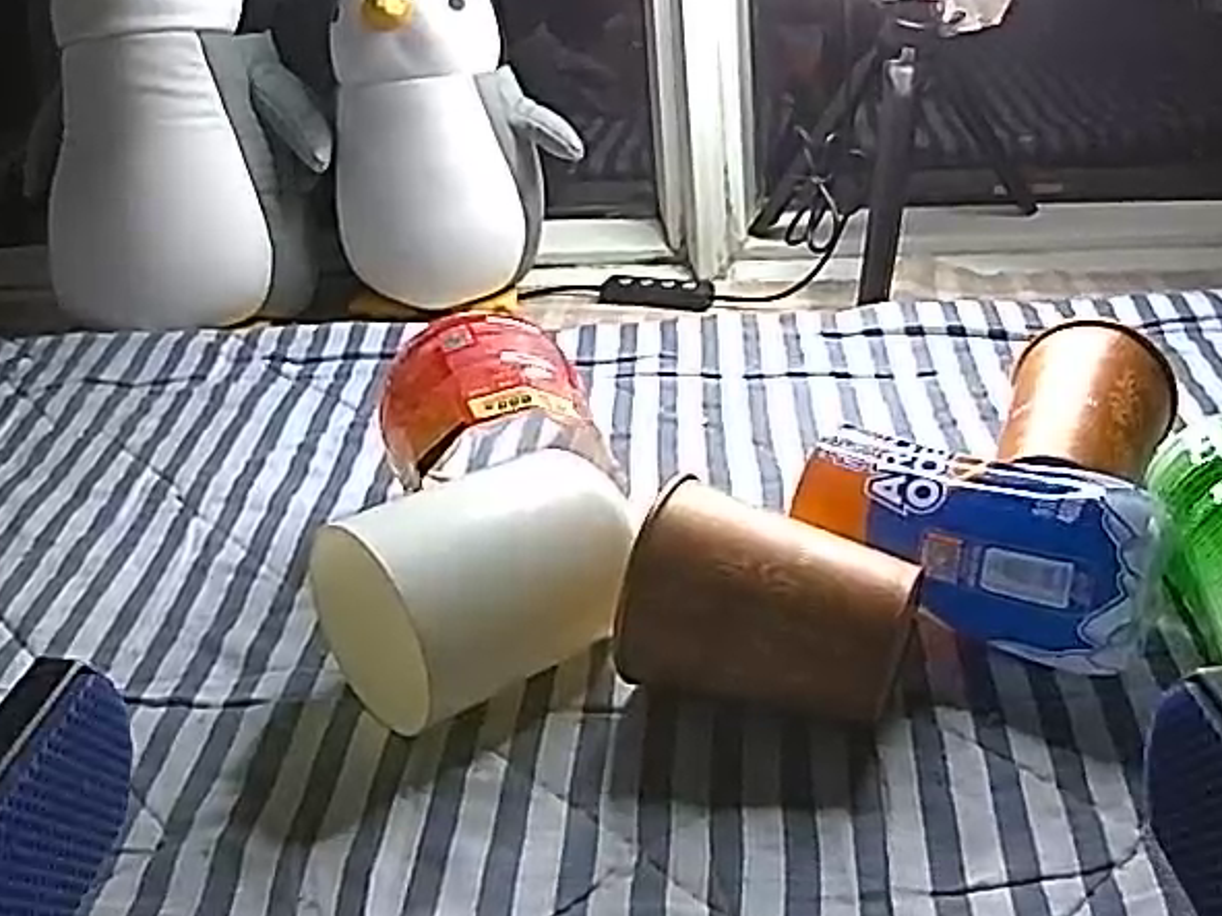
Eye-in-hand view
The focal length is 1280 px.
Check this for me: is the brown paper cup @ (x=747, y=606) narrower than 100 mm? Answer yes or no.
yes
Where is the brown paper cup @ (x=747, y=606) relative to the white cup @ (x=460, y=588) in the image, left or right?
right
